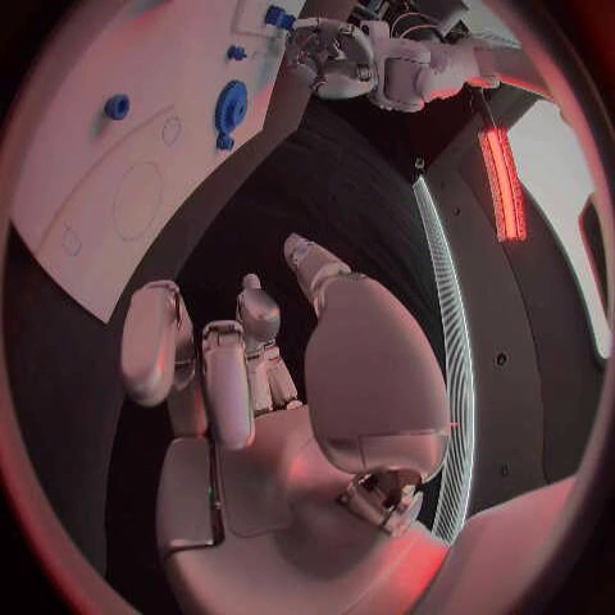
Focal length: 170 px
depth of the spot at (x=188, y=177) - 16.5 cm.
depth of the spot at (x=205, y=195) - 24.2 cm.
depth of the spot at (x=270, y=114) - 29.4 cm.
